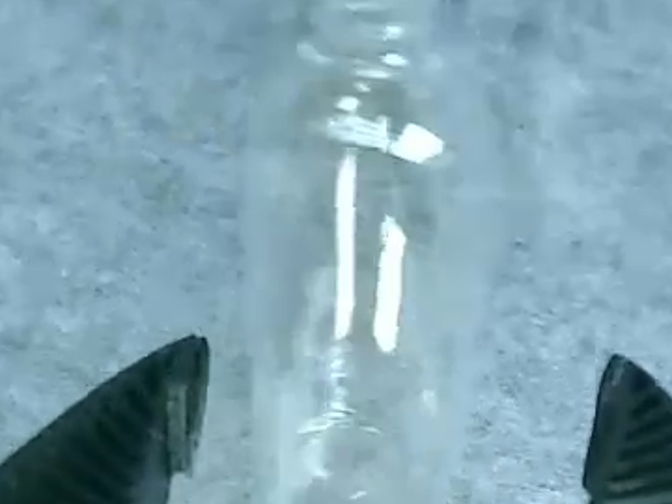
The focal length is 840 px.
What's the camera's distance to the spot at 590,224?
a: 7 inches
b: 10 inches
Answer: a
What's the camera's distance to the spot at 314,70?
a: 13 inches
b: 6 inches
Answer: b
What's the camera's distance to the spot at 482,252?
a: 4 inches
b: 2 inches
c: 7 inches
Answer: c
What's the camera's distance to the spot at 432,12?
a: 3 inches
b: 2 inches
c: 6 inches
d: 1 inch
Answer: c
